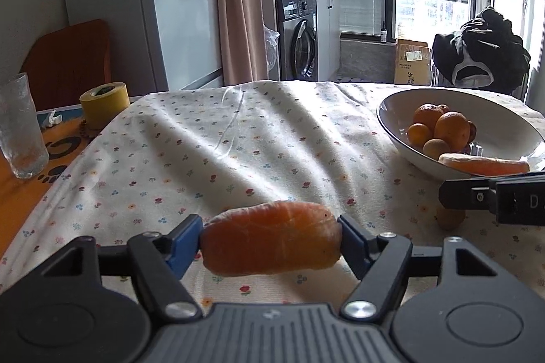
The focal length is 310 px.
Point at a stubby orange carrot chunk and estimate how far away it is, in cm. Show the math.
Location: (274, 237)
Edge pixels: (200, 245), (341, 231)
Apparent size = √((341 − 200)² + (245 − 231)²) = 142 px
Real size ≈ 6.3 cm
Distance from the camera = focal length × real size ÷ apparent size = 310 × 6.3 ÷ 142 = 13.8 cm
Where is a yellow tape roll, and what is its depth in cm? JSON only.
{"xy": [106, 103], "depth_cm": 41.0}
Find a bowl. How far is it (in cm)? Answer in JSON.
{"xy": [398, 120], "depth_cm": 32.4}
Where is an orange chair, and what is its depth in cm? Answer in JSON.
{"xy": [69, 58], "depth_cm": 87.0}
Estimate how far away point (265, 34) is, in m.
1.421
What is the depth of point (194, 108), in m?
0.450
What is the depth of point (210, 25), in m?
1.089
